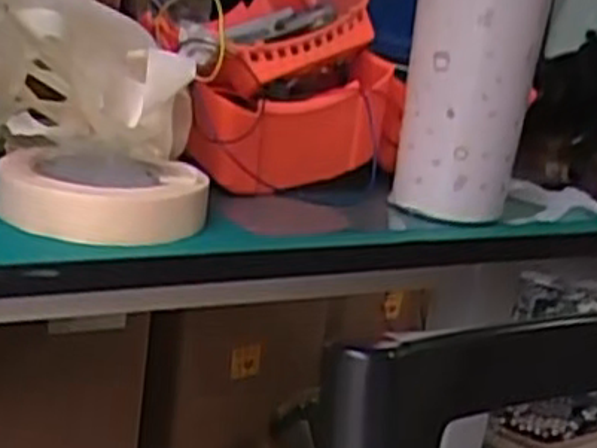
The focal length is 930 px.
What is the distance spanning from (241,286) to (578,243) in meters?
0.239

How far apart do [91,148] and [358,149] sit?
18.5 cm

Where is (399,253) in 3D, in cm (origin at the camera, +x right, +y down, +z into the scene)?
(5.7, 1.7, 53.1)

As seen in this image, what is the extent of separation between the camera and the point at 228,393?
1.245 m

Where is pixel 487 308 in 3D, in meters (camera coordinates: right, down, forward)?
(0.135, 0.061, 0.680)

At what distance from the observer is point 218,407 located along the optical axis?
1.240m

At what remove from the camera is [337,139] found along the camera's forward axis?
1.942 feet

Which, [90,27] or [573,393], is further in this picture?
[90,27]

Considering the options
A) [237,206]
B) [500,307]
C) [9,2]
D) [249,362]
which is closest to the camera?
[9,2]

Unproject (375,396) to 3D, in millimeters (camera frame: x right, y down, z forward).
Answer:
(25, 57, 308)

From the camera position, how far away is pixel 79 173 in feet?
1.631

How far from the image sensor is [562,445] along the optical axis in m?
0.410

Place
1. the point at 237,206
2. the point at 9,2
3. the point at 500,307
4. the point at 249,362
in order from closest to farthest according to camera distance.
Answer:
the point at 9,2
the point at 237,206
the point at 500,307
the point at 249,362

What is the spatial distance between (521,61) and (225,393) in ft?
2.601

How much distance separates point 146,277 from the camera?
1.485 feet

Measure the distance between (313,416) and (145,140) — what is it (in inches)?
28.37

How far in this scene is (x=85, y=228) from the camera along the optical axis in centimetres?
46.1

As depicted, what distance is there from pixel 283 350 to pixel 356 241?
766mm

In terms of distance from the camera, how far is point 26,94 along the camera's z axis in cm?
53.8

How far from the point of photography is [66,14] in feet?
1.552

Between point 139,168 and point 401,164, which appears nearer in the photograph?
point 139,168

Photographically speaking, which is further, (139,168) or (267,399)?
(267,399)

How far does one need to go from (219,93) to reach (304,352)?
77.0 centimetres
